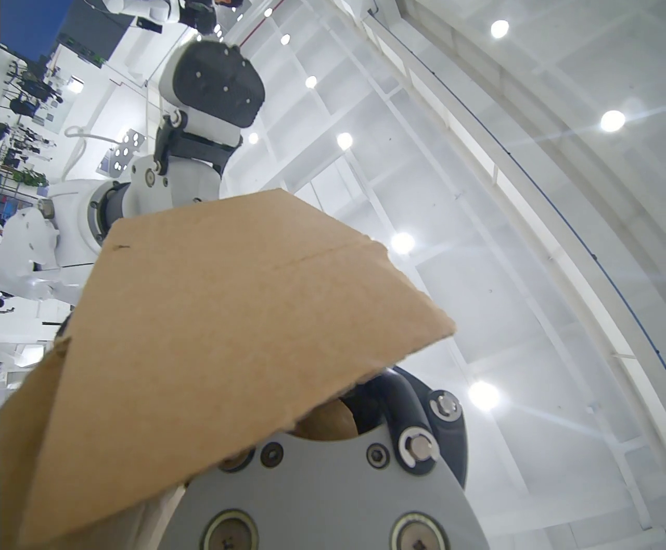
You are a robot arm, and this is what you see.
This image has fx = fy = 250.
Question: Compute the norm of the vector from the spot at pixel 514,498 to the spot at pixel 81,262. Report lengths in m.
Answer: 6.49 m

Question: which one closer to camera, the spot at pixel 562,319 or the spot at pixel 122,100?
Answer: the spot at pixel 562,319

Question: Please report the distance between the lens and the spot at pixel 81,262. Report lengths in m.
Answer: 0.22 m

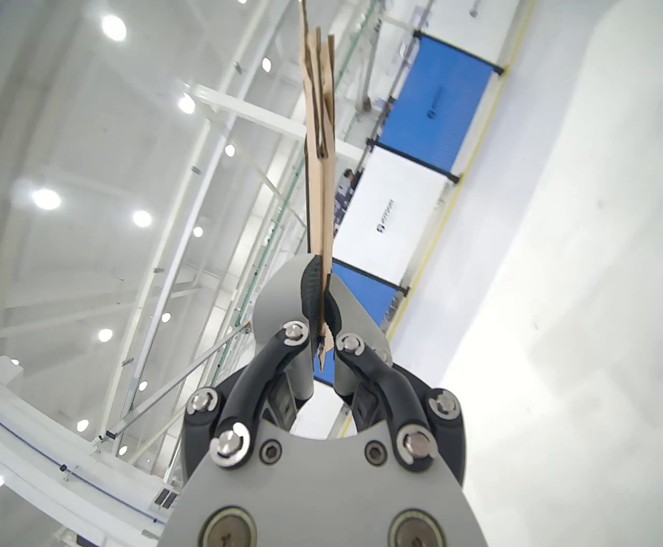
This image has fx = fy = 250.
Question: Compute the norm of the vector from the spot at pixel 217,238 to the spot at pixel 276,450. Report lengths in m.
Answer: 5.47 m

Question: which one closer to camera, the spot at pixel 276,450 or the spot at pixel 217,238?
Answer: the spot at pixel 276,450

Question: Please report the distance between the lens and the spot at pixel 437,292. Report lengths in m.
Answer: 2.13 m

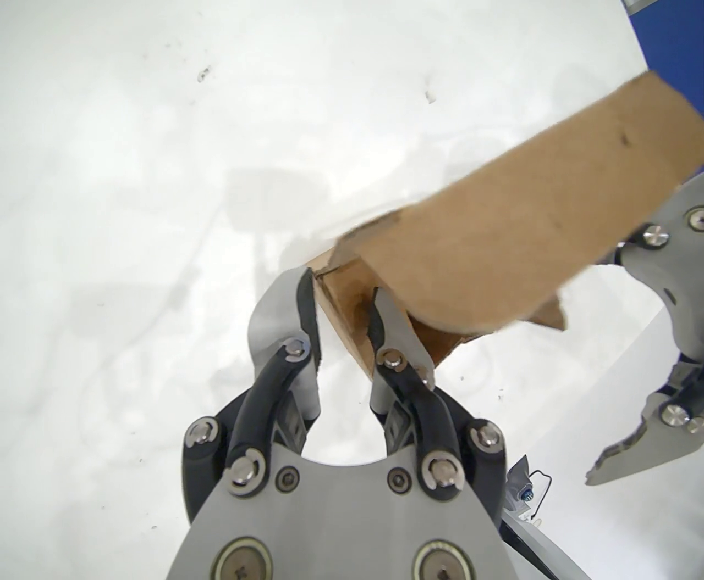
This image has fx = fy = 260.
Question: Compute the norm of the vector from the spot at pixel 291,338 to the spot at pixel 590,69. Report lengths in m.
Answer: 0.39 m

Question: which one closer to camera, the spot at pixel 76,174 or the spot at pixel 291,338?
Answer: the spot at pixel 291,338

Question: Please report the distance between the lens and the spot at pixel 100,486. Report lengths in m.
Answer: 0.18 m

